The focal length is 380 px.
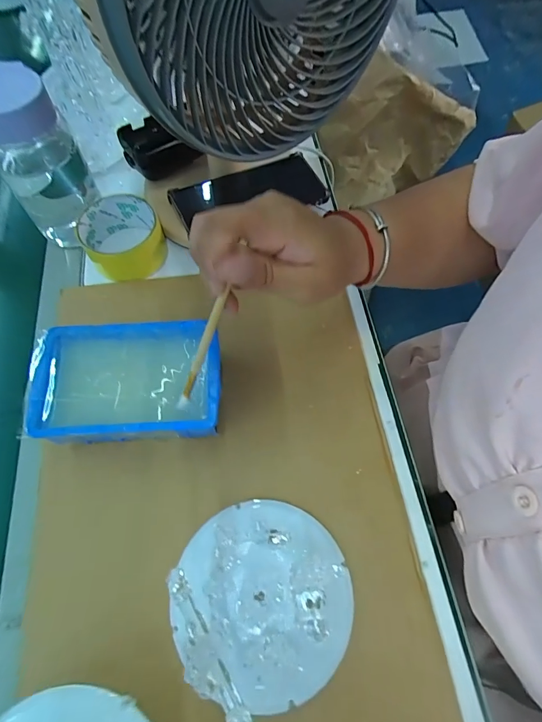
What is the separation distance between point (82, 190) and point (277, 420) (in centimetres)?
30.9

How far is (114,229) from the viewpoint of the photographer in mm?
441

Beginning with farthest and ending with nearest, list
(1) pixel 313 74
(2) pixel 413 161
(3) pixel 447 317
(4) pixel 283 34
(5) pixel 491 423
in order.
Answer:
(2) pixel 413 161, (3) pixel 447 317, (1) pixel 313 74, (4) pixel 283 34, (5) pixel 491 423

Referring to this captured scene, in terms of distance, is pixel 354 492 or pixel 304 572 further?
pixel 354 492

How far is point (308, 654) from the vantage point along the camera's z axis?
261mm

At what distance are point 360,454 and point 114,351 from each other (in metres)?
0.232

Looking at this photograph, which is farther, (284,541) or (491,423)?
(284,541)

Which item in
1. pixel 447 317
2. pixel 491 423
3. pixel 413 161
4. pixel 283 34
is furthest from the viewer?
pixel 413 161

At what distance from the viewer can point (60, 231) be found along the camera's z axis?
42.1 centimetres

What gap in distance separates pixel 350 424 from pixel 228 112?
0.268 m

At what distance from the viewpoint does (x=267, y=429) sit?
0.349 m

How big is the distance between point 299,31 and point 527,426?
29.3 centimetres

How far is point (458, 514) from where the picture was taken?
26.3 cm

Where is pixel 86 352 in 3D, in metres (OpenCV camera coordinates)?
(-0.156, -0.007, 0.326)

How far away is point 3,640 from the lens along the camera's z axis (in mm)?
272

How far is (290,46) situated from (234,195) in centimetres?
19.4

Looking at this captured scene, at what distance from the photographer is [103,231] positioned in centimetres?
43.8

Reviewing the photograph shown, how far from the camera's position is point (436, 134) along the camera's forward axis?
92.5cm

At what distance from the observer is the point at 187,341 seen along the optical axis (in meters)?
0.337

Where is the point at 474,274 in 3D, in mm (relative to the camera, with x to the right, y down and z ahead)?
(190, -81, 359)

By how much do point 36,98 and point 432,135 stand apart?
2.977 ft

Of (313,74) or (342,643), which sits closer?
(342,643)

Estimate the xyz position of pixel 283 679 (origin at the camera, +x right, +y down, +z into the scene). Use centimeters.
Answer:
(0.8, 21.1, 25.5)
